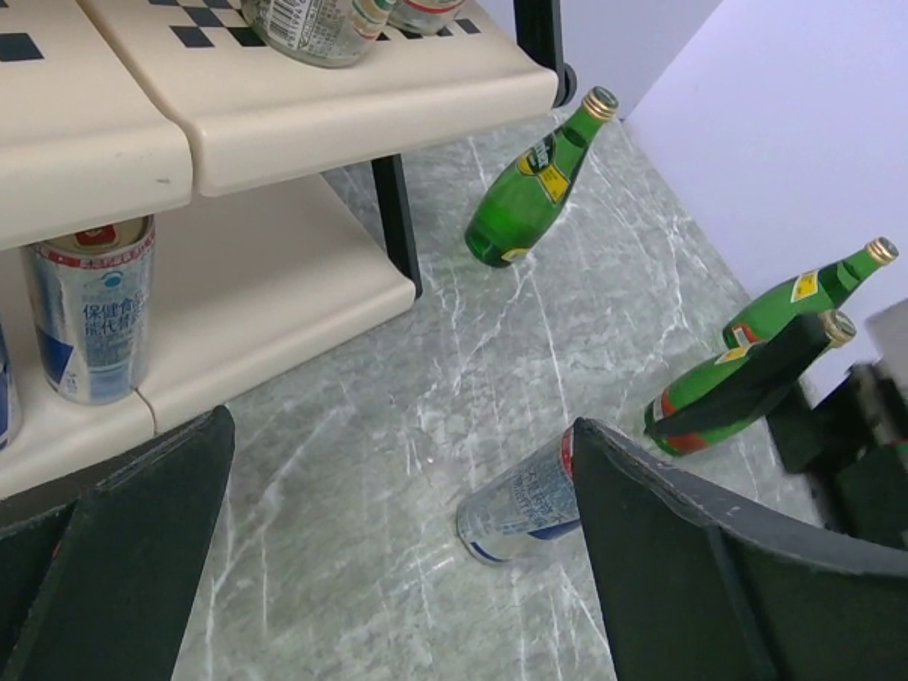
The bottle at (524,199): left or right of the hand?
right
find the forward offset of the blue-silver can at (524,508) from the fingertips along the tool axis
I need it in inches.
Approx. 3.0 inches.
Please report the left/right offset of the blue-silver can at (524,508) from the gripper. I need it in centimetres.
Around 6.6 centimetres to the right.
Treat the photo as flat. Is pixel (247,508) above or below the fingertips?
Pixel (247,508) appears below the fingertips in the photo.
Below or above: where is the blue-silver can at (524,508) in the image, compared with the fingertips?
In the image, the blue-silver can at (524,508) is below the fingertips.
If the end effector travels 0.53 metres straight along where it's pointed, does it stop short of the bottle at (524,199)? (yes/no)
no
